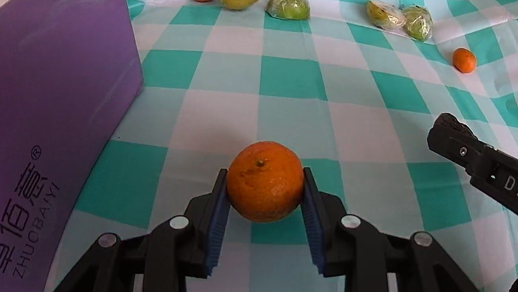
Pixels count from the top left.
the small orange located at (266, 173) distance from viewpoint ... 0.10 m
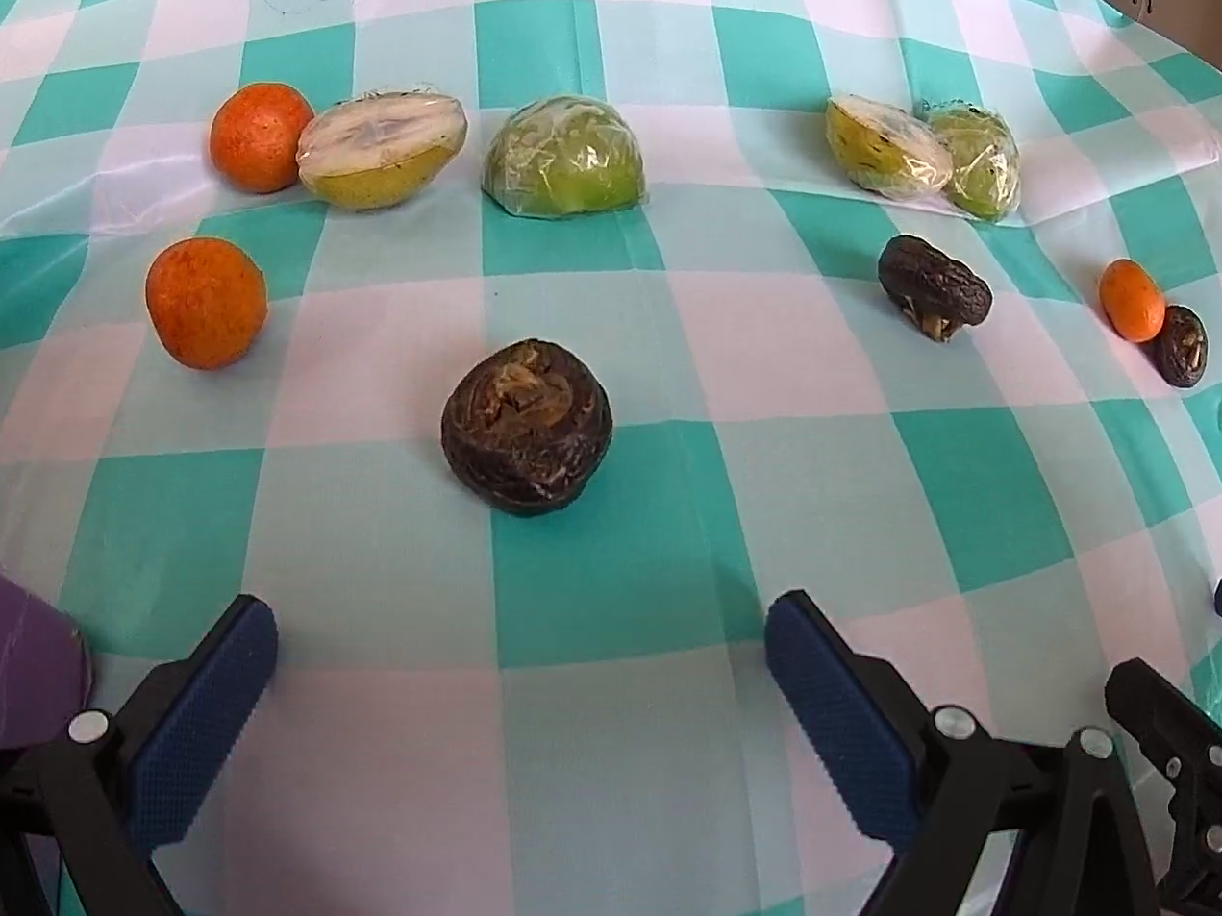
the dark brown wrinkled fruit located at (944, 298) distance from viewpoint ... 0.15 m
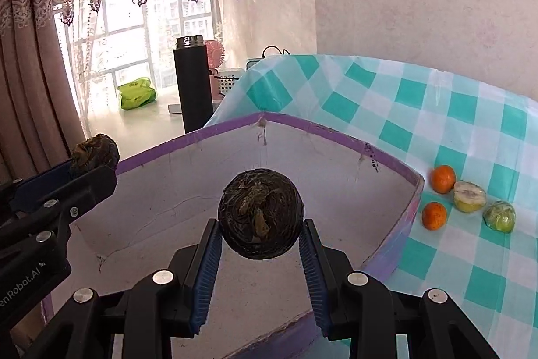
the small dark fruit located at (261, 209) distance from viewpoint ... 0.11 m
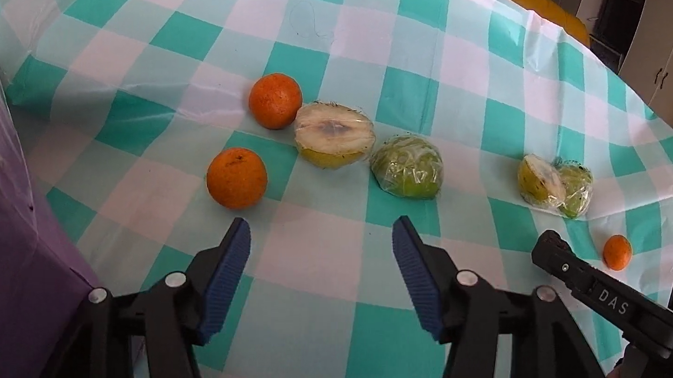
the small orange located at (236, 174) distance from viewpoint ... 0.15 m
